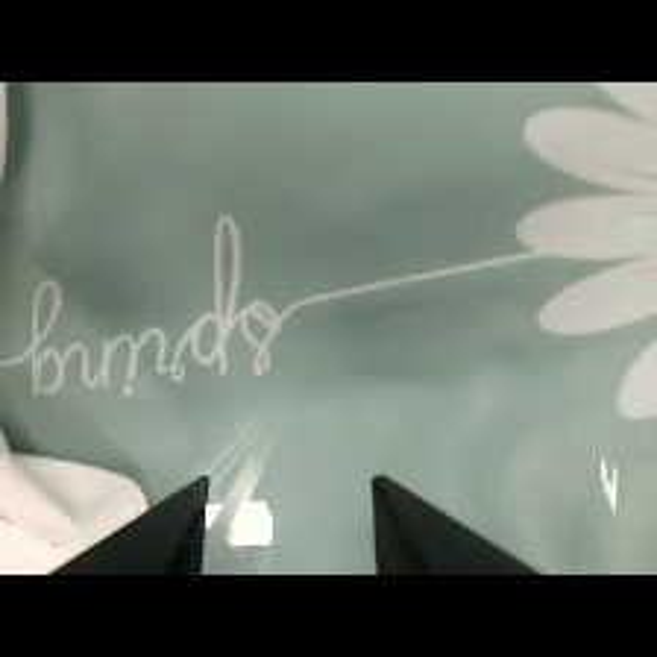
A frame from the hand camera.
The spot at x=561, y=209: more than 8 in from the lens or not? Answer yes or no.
no
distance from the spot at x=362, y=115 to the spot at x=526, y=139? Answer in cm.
approx. 3.9 cm
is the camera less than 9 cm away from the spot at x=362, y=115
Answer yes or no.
no
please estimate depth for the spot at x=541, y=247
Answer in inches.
approx. 6.5 in
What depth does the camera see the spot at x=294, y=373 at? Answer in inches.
approx. 7.9 in
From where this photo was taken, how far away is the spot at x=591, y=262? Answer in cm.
approx. 16.2 cm
